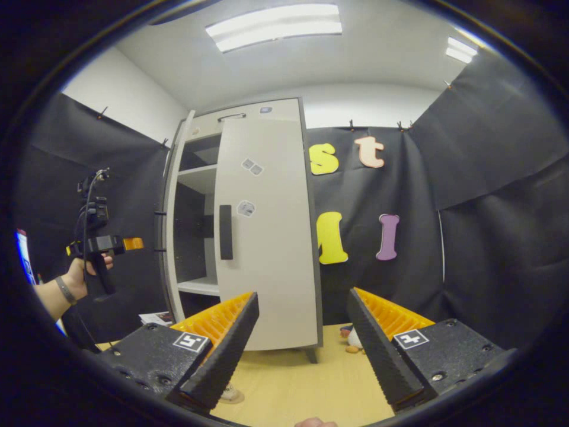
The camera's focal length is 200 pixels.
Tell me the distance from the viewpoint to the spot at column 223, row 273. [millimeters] 464 mm
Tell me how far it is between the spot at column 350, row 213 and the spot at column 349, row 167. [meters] 0.335 m
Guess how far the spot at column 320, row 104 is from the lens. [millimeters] 1432 mm
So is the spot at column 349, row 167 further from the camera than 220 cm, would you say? no
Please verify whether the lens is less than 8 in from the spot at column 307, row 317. no
